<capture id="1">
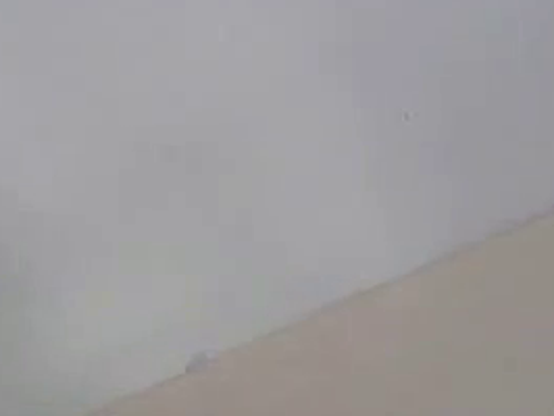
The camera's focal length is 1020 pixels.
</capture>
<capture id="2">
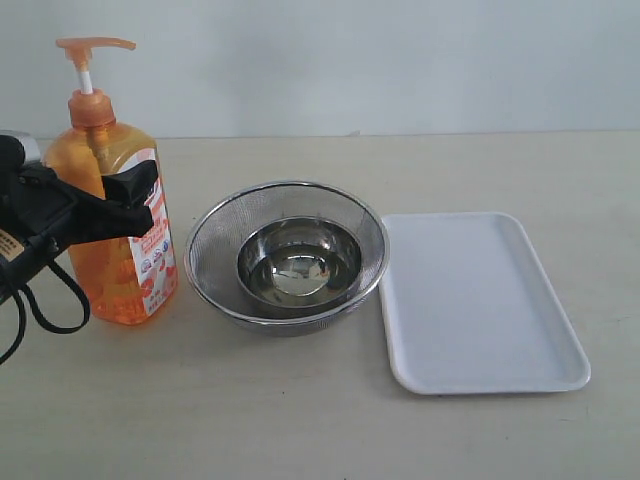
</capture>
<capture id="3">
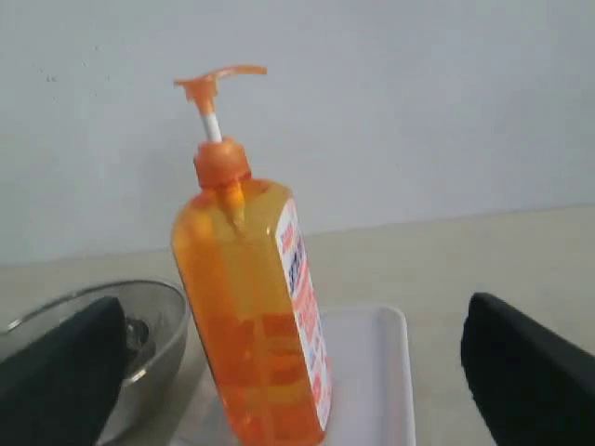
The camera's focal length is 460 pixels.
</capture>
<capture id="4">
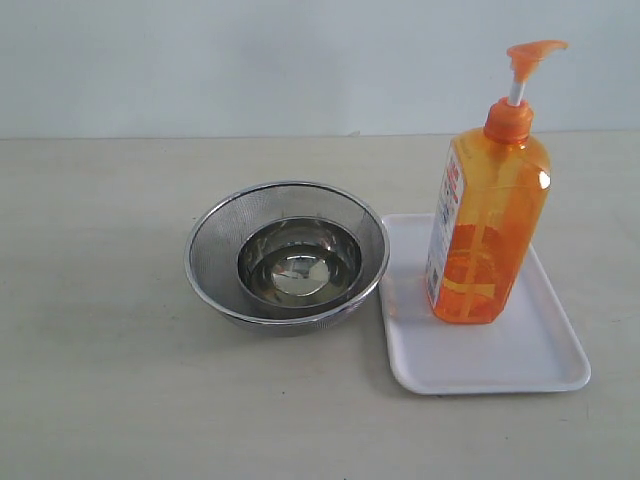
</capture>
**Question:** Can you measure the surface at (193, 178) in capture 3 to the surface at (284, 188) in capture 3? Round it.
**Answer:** approximately 0.42 metres

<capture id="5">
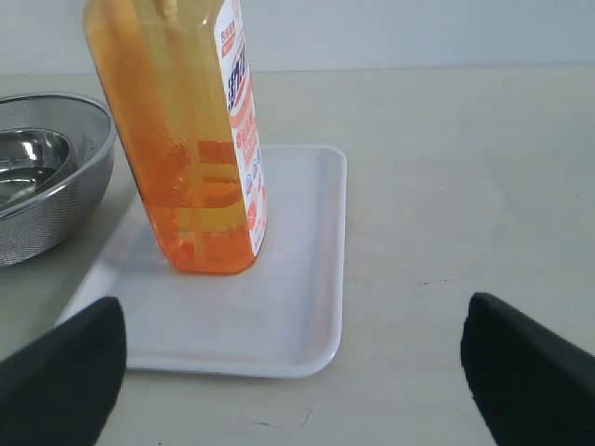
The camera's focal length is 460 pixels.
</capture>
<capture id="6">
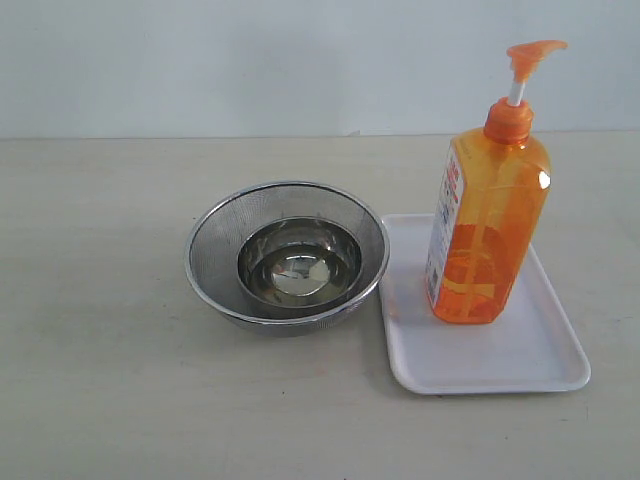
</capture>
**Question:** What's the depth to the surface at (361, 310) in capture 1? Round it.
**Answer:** approximately 0.72 metres

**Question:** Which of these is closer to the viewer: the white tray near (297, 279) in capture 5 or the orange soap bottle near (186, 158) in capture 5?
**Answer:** the orange soap bottle

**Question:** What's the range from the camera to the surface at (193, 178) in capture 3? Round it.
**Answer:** approximately 0.72 metres

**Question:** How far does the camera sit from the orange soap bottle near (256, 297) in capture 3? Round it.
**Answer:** approximately 0.31 metres

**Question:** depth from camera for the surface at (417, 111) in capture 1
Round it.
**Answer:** approximately 0.66 metres

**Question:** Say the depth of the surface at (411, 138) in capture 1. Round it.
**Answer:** approximately 0.67 metres

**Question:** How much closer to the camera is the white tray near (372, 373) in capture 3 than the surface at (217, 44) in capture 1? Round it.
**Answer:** 0.22 metres

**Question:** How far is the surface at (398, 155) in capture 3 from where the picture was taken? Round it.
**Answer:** approximately 0.66 metres

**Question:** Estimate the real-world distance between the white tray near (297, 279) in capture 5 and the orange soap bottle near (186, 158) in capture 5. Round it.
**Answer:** approximately 0.13 metres

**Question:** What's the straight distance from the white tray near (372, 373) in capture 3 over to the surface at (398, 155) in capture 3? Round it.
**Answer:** approximately 0.33 metres

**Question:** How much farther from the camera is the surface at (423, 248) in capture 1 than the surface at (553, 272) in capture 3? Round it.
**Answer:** 0.19 metres

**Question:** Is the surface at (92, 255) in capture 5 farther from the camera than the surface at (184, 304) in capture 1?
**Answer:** nope

